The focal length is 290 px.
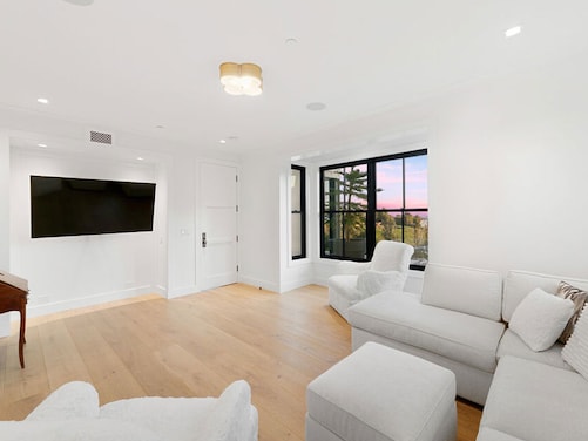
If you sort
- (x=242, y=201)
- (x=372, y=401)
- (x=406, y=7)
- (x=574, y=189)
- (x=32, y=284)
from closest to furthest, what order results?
(x=372, y=401), (x=406, y=7), (x=574, y=189), (x=32, y=284), (x=242, y=201)

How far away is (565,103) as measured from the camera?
2.27m

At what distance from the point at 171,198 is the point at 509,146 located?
14.4 feet

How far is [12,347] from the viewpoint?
3.02 meters

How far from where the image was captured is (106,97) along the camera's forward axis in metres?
2.99

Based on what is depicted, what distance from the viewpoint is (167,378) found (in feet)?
7.92

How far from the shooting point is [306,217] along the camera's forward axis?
5508 millimetres

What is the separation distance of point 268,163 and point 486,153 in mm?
3261

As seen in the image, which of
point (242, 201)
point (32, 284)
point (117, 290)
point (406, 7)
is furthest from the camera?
point (242, 201)

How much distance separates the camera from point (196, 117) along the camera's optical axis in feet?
11.7

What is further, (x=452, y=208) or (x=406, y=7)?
(x=452, y=208)

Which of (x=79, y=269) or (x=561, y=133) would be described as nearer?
(x=561, y=133)

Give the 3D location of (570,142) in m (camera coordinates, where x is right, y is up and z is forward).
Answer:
(2.24, 0.63, 2.25)

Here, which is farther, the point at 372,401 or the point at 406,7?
the point at 406,7

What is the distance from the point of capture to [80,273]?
13.9ft

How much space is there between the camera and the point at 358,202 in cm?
501

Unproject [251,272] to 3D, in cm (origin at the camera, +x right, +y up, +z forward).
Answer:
(-77, -95, 536)

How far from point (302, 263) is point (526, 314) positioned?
3.66 meters

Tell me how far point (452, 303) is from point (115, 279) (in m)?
4.64

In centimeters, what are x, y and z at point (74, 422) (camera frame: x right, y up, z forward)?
(-42, -38, 57)

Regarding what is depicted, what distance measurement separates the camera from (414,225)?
14.1 ft

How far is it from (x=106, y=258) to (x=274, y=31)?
417cm

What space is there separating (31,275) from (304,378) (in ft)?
12.7
